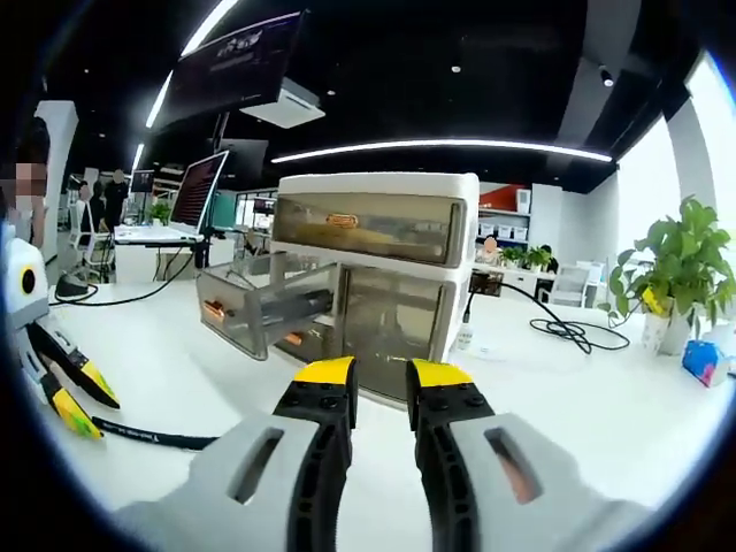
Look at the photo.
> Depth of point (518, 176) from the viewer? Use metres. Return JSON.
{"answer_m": 4.340}
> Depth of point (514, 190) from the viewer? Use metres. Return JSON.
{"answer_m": 4.469}
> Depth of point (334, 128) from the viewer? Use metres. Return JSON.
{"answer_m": 3.814}
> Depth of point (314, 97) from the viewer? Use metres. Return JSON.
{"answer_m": 2.847}
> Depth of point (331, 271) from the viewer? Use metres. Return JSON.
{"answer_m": 0.243}
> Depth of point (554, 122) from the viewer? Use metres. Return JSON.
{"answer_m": 2.273}
